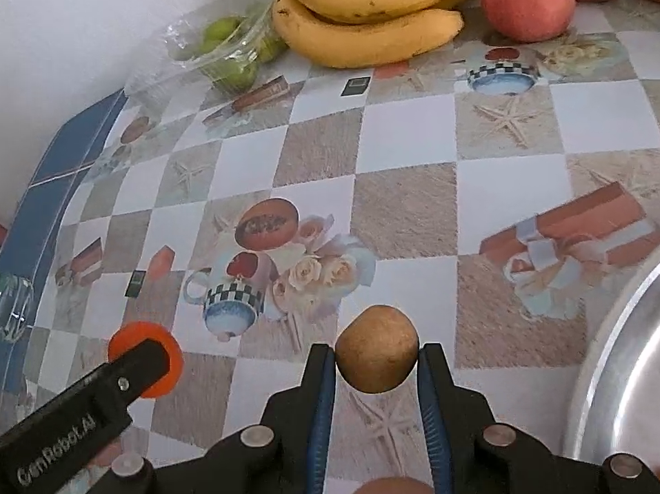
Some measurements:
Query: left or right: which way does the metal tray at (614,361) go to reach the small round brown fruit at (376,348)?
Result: left
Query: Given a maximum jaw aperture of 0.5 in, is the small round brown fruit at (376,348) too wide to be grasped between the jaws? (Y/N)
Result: Y.
